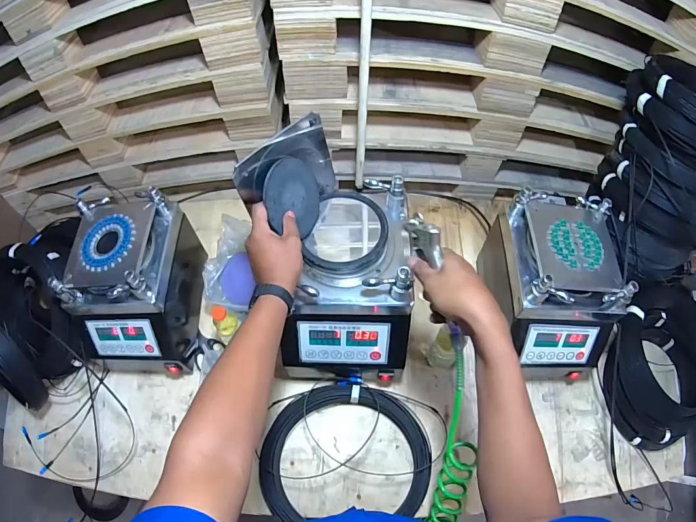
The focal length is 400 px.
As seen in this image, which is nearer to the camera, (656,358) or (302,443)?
(302,443)

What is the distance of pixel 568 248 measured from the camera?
2.002 ft

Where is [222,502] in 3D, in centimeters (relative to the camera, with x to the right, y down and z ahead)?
(-10.0, 18.7, 26.5)

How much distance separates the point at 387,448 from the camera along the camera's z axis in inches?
28.07

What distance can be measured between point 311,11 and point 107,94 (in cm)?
54.3

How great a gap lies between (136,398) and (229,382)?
570 mm

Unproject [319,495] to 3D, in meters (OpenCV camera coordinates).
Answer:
(-0.054, 0.440, 0.667)

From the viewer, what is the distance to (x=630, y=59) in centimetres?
69.2

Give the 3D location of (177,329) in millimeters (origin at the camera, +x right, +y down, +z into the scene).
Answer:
(-383, 144, 839)

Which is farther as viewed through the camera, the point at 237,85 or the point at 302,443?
the point at 237,85

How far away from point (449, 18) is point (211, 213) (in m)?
0.735

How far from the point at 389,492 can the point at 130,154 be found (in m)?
1.105

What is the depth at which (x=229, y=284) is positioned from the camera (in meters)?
0.823

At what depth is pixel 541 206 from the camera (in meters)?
0.671

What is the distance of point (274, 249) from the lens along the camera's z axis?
53.0 centimetres

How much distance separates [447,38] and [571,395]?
87.1cm

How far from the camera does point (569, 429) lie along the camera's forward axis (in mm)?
716

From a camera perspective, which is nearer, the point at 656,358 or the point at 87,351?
the point at 87,351

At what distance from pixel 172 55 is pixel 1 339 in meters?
0.737

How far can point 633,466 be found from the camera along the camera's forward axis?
65.7cm

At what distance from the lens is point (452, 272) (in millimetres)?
458
